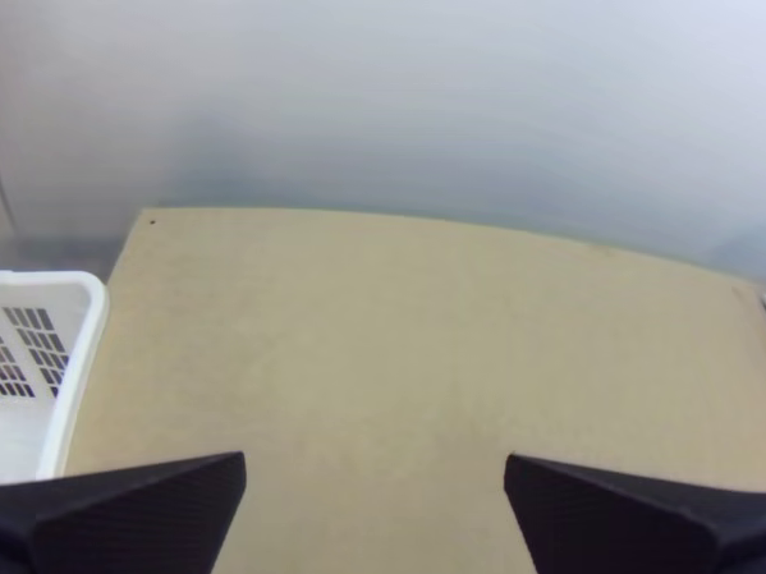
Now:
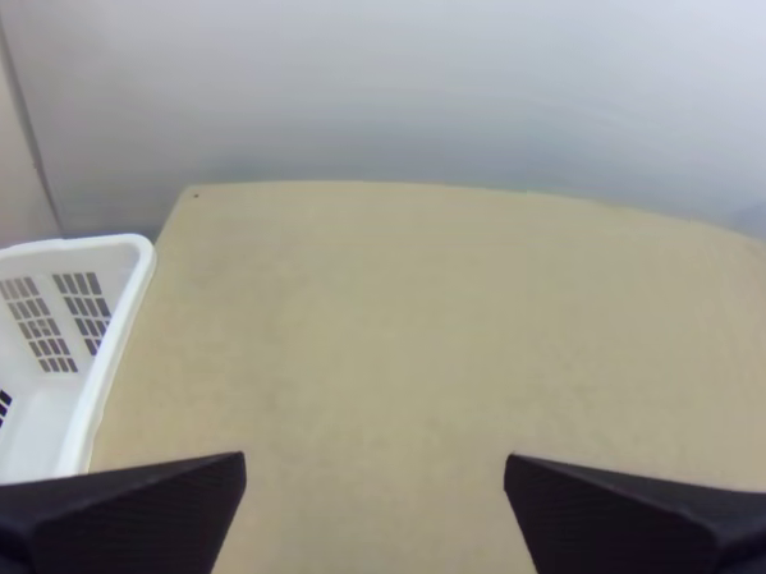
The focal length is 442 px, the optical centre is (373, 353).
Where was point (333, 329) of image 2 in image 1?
[296, 403]
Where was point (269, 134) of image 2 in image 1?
[234, 146]
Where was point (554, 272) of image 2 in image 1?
[534, 331]
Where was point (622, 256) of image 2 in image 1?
[605, 308]
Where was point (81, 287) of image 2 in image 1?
[32, 321]
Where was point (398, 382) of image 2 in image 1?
[364, 469]
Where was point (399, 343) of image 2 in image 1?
[367, 421]
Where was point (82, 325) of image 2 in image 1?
[36, 355]
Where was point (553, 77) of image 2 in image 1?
[549, 100]
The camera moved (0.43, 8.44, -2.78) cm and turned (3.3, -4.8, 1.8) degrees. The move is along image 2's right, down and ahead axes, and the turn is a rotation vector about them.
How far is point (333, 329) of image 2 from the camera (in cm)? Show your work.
In image 1: (296, 403)
Lens distortion: small
With the camera's turn undone = (296, 403) rotated by (-3.3, 4.8, -1.8) degrees = (335, 430)
Disparity in y = 430 - 329 = 101 px
Pixels from centre = 430 - 353 = 77 px
Depth = (focal length * move down - pixels from centre * move ahead) / disparity = (442 * 8.44 - 77 * (-2.78)) / 101 = (3730.48 - (-214.06)) / 101 = 3944.54 / 101 = 39.1 cm
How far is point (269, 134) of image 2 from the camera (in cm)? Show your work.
In image 1: (234, 146)
Lens distortion: too large to triangulate
Depth ~ 60.3 cm
